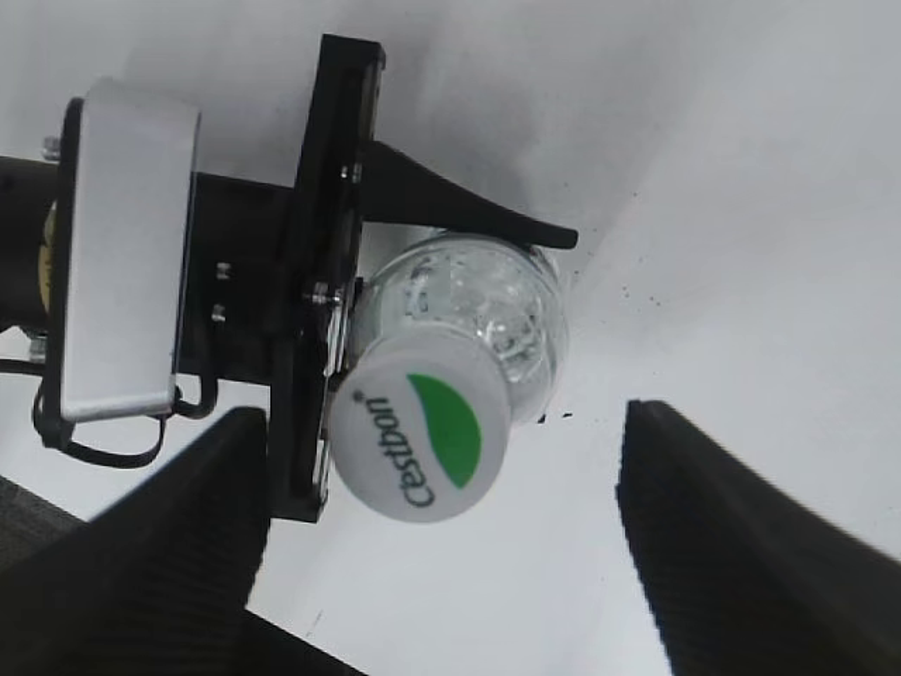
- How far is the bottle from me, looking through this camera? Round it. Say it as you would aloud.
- thirteen centimetres
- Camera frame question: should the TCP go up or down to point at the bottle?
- up
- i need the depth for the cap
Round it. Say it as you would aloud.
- twelve centimetres
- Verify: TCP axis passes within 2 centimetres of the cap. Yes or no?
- yes
